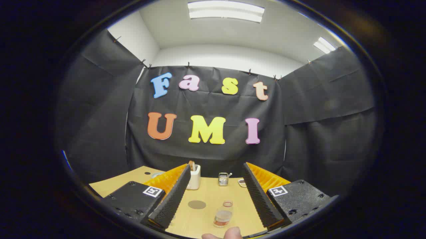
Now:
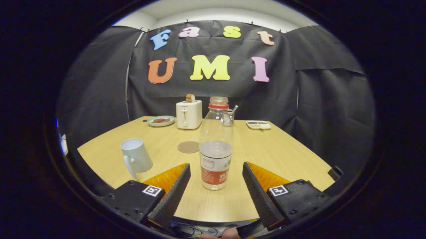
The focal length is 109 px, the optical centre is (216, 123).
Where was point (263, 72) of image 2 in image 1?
[255, 134]
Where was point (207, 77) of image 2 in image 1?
[204, 140]
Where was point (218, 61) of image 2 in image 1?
[214, 124]
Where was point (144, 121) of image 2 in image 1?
[146, 173]
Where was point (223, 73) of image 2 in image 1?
[218, 137]
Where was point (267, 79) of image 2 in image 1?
[258, 141]
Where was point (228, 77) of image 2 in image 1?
[223, 141]
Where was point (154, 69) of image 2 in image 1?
[154, 122]
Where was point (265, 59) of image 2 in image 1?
[257, 120]
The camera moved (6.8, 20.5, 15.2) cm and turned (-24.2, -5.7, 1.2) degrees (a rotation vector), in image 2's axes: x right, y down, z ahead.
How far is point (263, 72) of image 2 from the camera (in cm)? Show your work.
Match in image 1: (255, 134)
Lens distortion: too large to triangulate
Estimated depth ~ 80.9 cm
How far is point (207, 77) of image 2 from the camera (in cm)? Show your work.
Match in image 1: (204, 140)
Lens distortion: too large to triangulate
Estimated depth ~ 85.9 cm
